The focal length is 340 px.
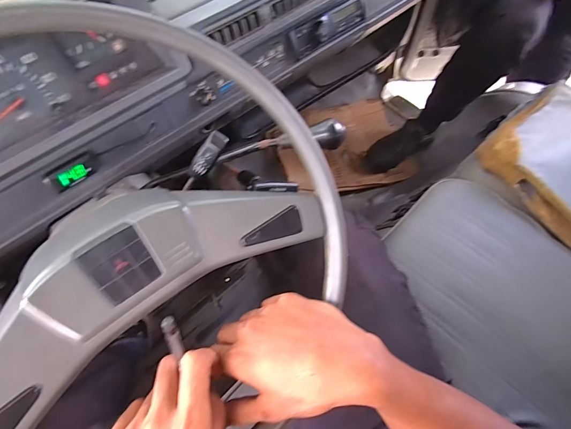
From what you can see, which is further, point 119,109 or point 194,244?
point 119,109

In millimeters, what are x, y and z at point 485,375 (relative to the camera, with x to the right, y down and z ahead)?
(303, 243, 515)

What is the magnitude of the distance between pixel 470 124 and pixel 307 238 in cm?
98.6

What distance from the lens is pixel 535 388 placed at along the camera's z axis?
20.03 inches

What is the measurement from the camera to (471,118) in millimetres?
1065

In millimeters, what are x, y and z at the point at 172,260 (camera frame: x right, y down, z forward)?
(-97, 40, 293)

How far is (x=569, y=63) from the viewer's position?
1104mm

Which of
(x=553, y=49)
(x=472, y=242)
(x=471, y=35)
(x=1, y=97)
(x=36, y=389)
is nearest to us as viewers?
(x=36, y=389)

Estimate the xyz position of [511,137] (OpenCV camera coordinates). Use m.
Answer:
(0.453, -0.155, 0.682)

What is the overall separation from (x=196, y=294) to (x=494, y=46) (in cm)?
103.2

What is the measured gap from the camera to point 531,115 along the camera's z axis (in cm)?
75.9

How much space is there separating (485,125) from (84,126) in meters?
1.096

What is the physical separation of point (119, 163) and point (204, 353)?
35.3cm

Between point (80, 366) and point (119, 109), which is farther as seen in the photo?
point (119, 109)

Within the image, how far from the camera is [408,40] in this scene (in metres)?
1.337

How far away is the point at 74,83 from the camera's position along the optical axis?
0.441 metres

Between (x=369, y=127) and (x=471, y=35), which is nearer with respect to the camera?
(x=471, y=35)

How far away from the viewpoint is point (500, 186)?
0.699 metres

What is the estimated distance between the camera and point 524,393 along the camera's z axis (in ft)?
1.658

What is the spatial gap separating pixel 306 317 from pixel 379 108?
1.100 m

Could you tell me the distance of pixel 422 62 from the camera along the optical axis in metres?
1.396

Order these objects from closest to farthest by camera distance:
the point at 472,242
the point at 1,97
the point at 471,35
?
the point at 1,97 → the point at 472,242 → the point at 471,35

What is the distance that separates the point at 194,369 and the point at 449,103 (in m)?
1.086
